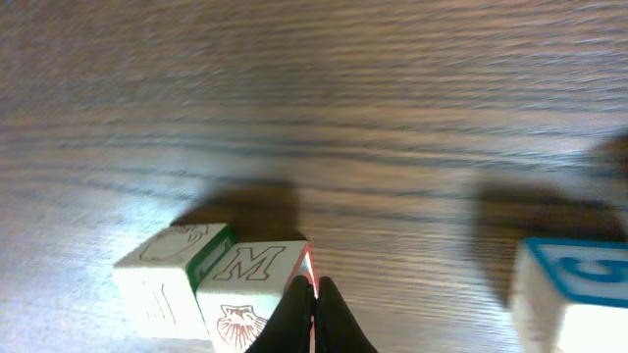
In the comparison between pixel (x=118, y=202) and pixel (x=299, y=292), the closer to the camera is pixel (x=299, y=292).
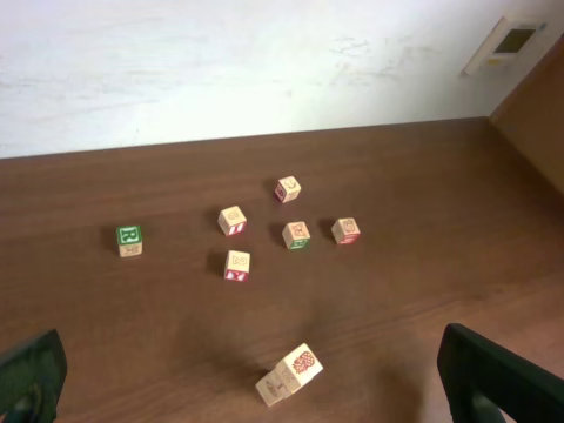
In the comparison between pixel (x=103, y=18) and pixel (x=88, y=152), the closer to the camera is pixel (x=103, y=18).
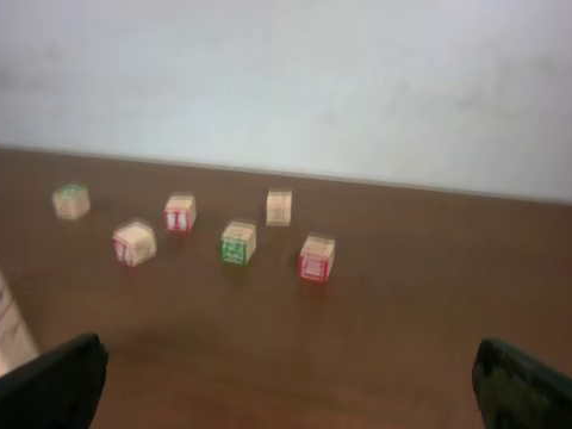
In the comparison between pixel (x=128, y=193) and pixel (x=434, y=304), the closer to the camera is pixel (x=434, y=304).
